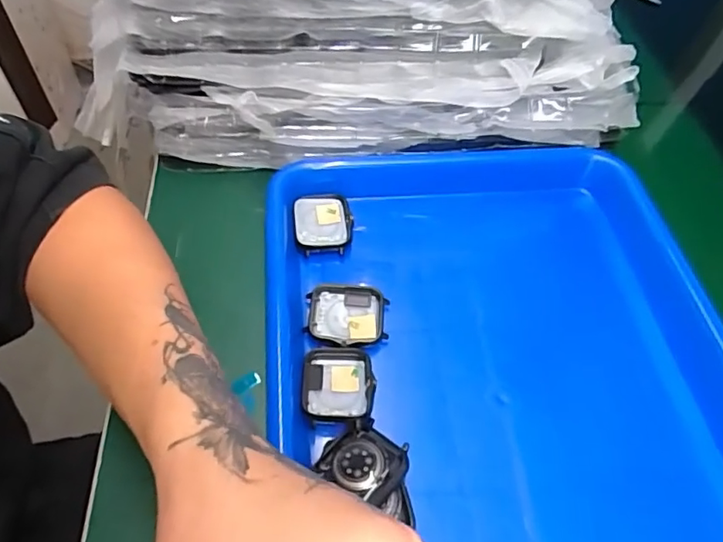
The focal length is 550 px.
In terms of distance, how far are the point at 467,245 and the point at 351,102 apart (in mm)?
158

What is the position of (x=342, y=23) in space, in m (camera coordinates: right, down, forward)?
(-0.012, -0.158, 0.337)

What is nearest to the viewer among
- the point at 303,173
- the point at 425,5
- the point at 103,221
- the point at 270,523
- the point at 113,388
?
the point at 270,523

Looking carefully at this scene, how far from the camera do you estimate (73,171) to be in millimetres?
304

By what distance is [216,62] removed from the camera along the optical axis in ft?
1.133

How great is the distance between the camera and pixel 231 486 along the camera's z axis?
0.585 feet

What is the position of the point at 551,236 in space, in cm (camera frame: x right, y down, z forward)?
(14.1, -2.7, 42.0)

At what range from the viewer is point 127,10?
32.9 cm

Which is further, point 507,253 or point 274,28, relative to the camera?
point 507,253

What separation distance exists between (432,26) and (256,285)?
247 millimetres

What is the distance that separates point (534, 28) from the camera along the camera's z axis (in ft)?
1.092

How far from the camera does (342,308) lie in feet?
1.099

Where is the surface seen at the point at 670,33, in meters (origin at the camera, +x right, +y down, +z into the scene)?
(0.475, -0.369, 0.853)

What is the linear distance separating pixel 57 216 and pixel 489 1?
11.02 inches

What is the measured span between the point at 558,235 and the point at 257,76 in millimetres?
246

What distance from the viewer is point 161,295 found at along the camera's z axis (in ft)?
0.833

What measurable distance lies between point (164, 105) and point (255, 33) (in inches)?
3.23

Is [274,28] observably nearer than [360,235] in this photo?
Yes

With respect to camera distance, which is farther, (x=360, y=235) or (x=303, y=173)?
(x=360, y=235)

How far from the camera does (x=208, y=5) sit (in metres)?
0.328

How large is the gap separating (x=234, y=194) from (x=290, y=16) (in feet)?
0.456

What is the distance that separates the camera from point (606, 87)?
0.361 m

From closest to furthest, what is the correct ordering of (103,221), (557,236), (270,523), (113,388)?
1. (270,523)
2. (113,388)
3. (103,221)
4. (557,236)
